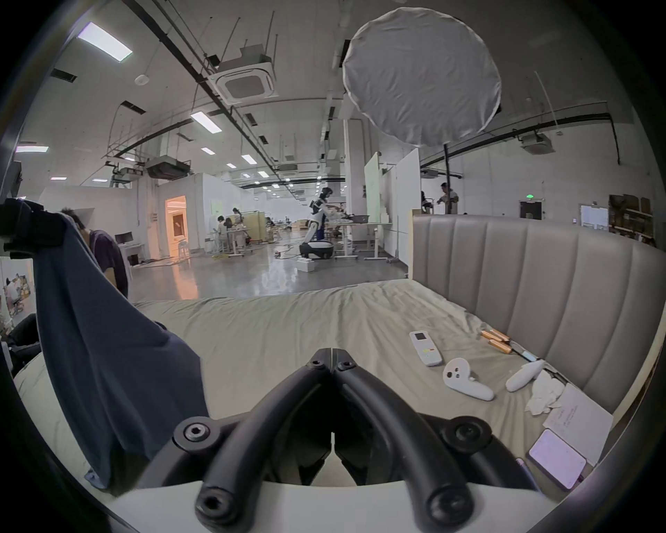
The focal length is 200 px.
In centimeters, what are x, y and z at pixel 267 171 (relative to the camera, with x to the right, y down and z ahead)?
(-260.7, -379.9, 696.4)

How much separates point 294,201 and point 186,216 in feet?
13.528

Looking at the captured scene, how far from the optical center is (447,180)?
1.134m

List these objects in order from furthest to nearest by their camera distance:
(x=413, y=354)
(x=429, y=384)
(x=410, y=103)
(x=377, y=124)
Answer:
(x=377, y=124), (x=410, y=103), (x=413, y=354), (x=429, y=384)

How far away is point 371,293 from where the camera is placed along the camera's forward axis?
895 millimetres

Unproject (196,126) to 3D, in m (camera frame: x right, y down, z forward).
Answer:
(-4.417, -4.535, 4.228)

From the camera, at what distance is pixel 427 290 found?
83.6cm

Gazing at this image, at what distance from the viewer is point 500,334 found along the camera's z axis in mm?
432

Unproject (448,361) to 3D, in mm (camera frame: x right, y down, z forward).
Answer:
(290, 236, 404)

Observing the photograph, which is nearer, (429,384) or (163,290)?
(429,384)

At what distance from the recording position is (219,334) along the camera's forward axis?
1.903 feet

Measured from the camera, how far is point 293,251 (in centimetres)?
519.0

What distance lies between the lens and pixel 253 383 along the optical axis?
0.383 metres

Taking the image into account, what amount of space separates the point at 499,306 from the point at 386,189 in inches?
146.58

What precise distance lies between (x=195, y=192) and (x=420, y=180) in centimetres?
707.2

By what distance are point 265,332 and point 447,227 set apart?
779 millimetres

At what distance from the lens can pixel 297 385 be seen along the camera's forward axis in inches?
2.89

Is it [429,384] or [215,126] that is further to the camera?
[215,126]

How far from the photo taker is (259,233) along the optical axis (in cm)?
661.8

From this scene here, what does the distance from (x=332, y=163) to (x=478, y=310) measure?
24.768 ft

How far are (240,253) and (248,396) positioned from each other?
5.437 m

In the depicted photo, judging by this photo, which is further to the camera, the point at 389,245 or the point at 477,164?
the point at 477,164

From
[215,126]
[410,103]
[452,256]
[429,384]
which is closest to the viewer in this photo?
[429,384]
